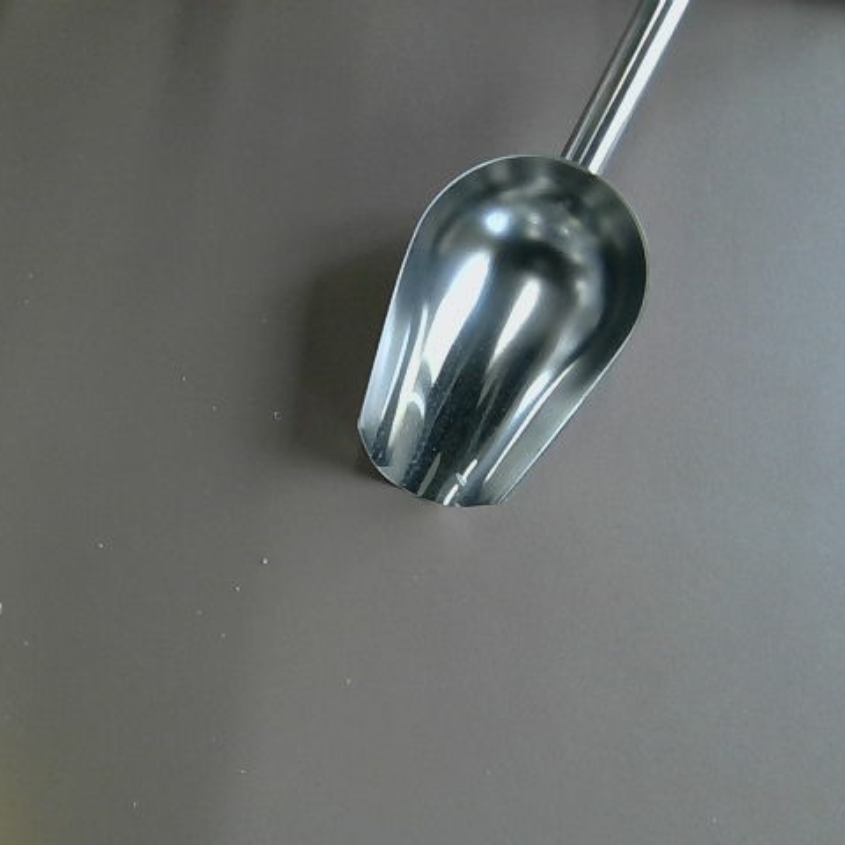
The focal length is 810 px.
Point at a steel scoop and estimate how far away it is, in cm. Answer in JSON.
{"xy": [514, 308], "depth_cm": 34.7}
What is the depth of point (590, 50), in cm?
38.7
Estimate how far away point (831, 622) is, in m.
0.358
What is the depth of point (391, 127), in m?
0.378
